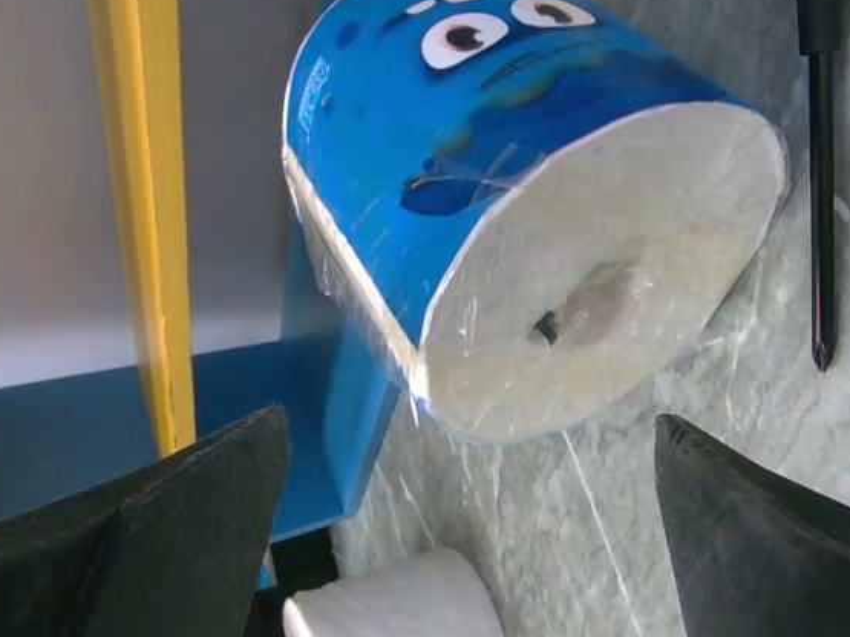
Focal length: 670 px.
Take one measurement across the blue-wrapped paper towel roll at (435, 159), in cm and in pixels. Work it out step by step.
Actual size: about 14.3 cm
Edges: (294, 65), (697, 333)
Size in pixels = sqrt((697 - 294)^2 + (333 - 65)^2) = 484 px
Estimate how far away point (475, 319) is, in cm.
15.0
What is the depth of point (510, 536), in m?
0.354
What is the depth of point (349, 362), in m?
0.494
